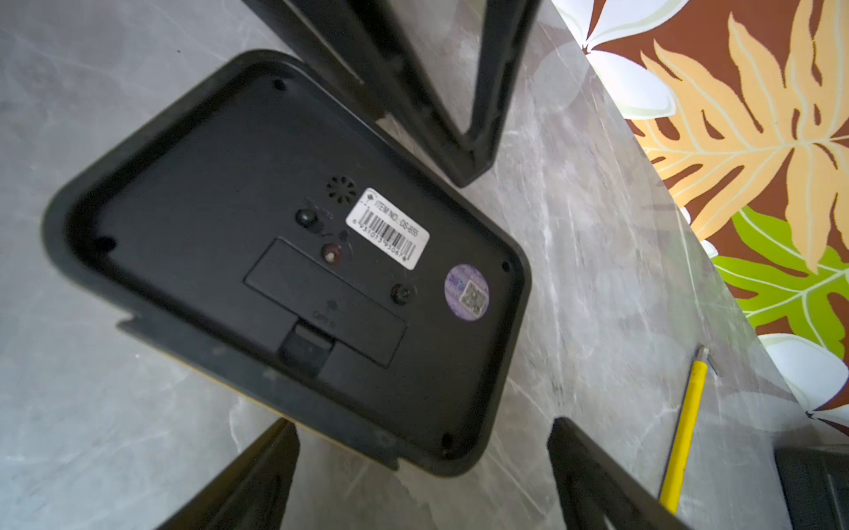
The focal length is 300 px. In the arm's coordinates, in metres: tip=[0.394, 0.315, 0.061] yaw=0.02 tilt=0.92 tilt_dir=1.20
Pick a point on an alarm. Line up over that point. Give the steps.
Alarm: at (285, 257)
Where the gripper would land: (410, 428)
Error right in the image ≈ -0.049 m
Error up in the image ≈ 0.050 m
Image right, in the arm's axes = (cos(yaw), sin(yaw)) = (cos(0.02), sin(0.02)) = (1.000, 0.020)
Image up, in the arm's axes = (-sin(yaw), cos(yaw)) = (-0.020, 1.000)
Move = error right × image right + error up × image up = -0.049 × (1.000, 0.020) + 0.050 × (-0.020, 1.000) = (-0.050, 0.049) m
Target = tip + move = (0.394, 0.315) + (-0.050, 0.049) = (0.344, 0.364) m
Length of the move = √((-0.050)² + 0.049²) = 0.070 m
Lined up already (within 0.02 m)? 0.070 ≥ 0.02, so no
